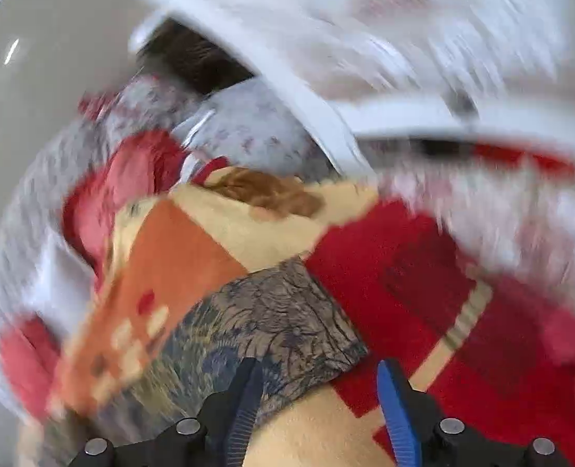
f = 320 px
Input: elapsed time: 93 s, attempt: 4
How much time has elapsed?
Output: The elapsed time is 93 seconds.
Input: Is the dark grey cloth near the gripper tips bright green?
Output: No, it's dark grey.
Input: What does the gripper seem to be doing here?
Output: It seems to be reaching toward or handling pieces of cloth in a pile.
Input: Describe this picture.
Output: A blurry close-up shows dark gripper tips at the bottom edge in front of a heap of red, orange, yellow and grey fabrics, with a whitish object at the top.
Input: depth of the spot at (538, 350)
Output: Roughly 11.7 cm.
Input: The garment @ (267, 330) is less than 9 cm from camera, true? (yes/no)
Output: no
